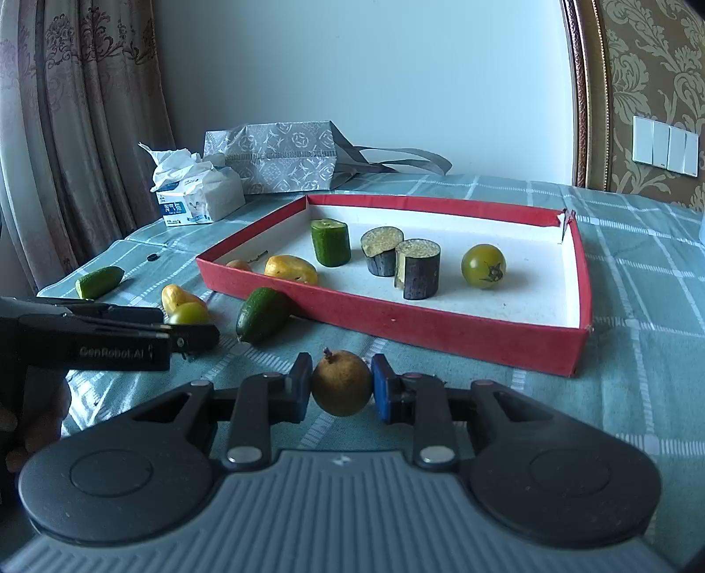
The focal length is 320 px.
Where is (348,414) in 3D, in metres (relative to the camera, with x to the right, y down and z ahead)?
(0.003, 0.053, 0.123)

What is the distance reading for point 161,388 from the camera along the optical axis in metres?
0.194

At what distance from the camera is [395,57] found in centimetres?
61.9

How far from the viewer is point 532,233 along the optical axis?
28.8cm

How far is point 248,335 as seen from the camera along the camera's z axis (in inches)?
8.49

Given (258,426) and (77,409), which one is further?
(77,409)

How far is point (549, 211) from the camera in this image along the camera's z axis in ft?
0.899

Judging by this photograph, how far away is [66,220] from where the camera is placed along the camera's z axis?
693mm

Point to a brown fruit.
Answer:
[341, 382]

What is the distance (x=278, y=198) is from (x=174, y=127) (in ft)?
2.738

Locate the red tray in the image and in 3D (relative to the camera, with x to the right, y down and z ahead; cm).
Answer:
(396, 329), at (3.4, 2.9, 19.5)

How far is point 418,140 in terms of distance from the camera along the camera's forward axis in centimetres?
70.2

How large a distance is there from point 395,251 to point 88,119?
1030 millimetres

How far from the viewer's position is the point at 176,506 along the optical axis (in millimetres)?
39

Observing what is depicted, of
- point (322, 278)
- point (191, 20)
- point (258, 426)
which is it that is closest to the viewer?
point (258, 426)

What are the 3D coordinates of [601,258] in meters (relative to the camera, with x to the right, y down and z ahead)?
(0.259, -0.022, 0.249)

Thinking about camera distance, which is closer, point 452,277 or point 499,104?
point 452,277

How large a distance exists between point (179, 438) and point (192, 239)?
435 millimetres

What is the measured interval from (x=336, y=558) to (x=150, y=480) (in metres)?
0.035
